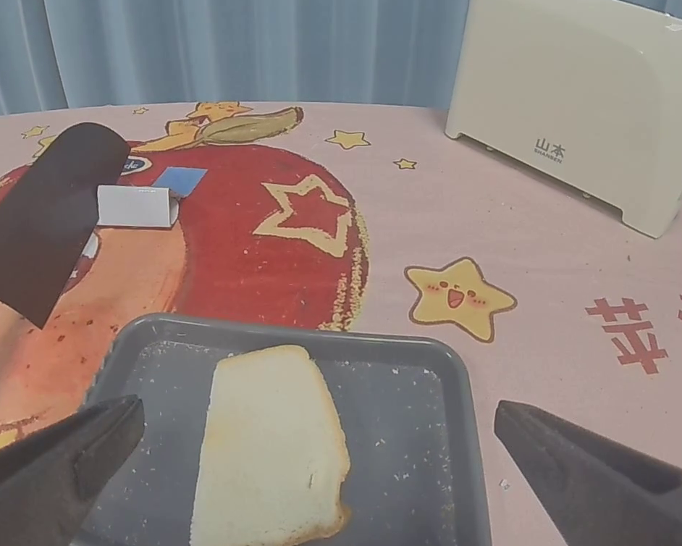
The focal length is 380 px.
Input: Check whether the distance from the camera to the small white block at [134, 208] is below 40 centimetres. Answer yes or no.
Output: Yes
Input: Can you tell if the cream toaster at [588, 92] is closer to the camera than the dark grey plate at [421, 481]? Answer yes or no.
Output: No
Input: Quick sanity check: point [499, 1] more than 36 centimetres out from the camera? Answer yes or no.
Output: No
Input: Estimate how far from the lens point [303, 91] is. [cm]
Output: 85.0 centimetres
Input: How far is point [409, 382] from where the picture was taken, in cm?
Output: 16.4 centimetres
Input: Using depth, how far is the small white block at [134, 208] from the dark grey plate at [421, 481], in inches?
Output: 8.8 inches
